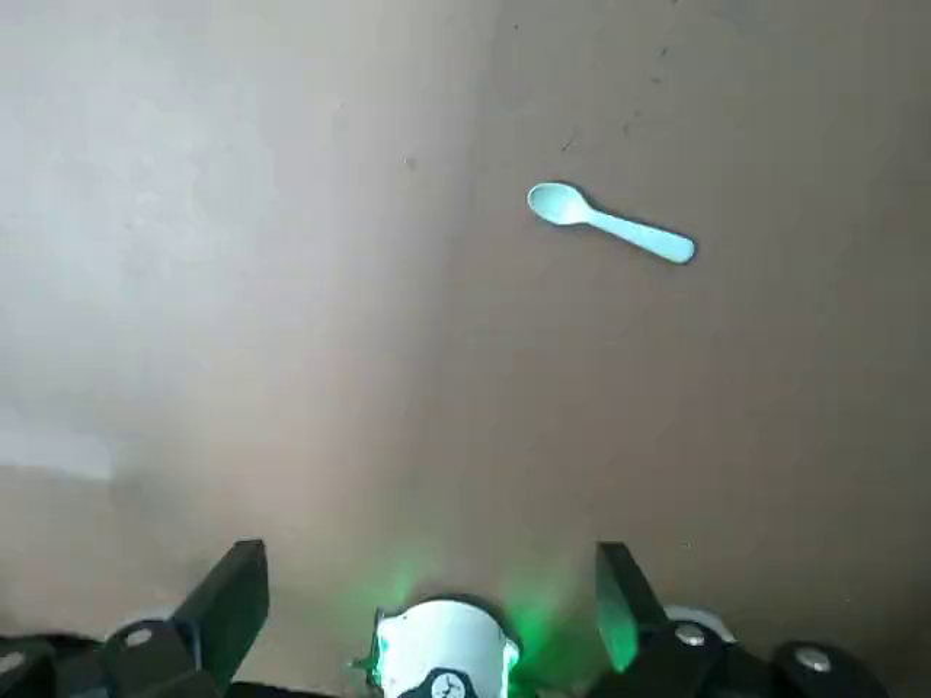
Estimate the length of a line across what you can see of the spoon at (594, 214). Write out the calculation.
Actual size ≈ 16.0 cm
Edge pixels: (528, 192), (696, 249)
Size in the image = √((696 - 528)² + (249 - 192)²) = 177 px
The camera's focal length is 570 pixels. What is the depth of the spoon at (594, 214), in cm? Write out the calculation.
Depth = focal length × actual size / size in the image = 570 × 16.0 / 177 = 51.5 cm
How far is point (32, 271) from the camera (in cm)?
56.0
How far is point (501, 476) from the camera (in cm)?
62.6
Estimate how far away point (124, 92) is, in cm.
48.4
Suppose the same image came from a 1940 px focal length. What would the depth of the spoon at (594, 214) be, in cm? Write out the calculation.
Depth = focal length × actual size / size in the image = 1940 × 16.0 / 177 = 175.4 cm
